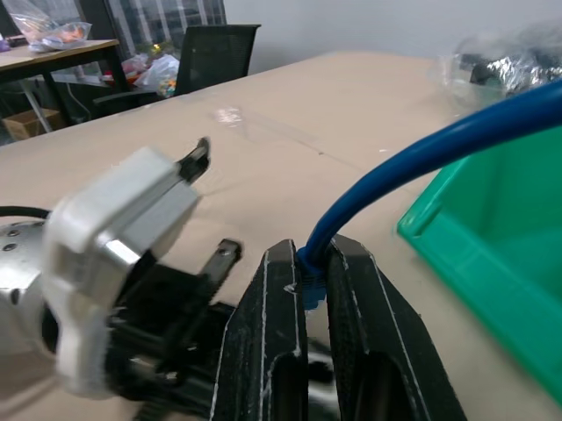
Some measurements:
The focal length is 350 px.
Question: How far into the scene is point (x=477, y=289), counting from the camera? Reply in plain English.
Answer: I'd say 15.3cm.

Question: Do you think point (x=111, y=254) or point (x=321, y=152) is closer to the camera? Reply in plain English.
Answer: Point (x=111, y=254), I think.

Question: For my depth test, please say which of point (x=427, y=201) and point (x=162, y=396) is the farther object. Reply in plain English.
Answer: point (x=427, y=201)

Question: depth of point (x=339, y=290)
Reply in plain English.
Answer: Depth: 7.3cm.

